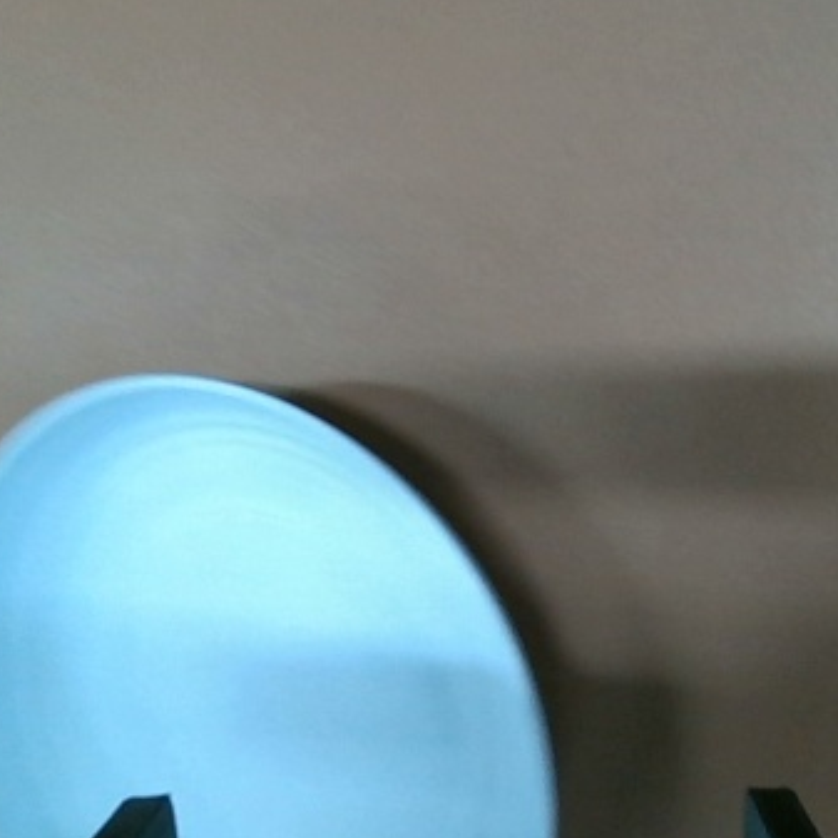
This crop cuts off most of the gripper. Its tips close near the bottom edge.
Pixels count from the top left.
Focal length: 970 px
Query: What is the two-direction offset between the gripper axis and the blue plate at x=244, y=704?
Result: left: 69 millimetres, then down: 24 millimetres
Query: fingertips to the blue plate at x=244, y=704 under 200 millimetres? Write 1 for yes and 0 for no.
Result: 1
